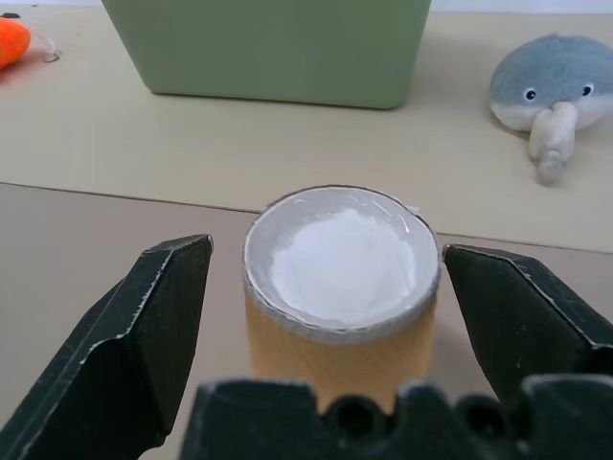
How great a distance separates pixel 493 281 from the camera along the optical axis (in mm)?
80

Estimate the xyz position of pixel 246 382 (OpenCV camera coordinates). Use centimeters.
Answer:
(-0.8, 2.2, 5.3)

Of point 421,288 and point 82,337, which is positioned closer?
point 82,337

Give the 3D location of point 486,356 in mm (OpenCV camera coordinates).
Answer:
(40, 28, 82)

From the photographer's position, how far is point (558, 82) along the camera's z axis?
0.26 meters

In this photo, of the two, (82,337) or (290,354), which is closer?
(82,337)

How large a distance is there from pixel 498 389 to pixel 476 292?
0.068 feet

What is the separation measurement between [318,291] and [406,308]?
1.9 cm

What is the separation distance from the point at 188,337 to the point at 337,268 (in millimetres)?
37

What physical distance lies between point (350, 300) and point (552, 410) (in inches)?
1.66

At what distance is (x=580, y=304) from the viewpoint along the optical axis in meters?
0.06

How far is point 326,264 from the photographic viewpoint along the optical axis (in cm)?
9.2

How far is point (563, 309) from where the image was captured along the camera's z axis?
6.3 cm

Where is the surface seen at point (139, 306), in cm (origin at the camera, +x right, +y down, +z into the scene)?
(-2.6, 1.3, 6.1)

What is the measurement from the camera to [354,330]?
0.258 ft

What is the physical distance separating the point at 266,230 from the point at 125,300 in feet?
0.15

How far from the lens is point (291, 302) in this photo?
0.273ft

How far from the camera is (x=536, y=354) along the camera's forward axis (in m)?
0.07

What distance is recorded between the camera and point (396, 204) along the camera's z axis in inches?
4.10

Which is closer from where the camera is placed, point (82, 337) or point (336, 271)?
point (82, 337)

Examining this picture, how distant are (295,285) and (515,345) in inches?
1.81
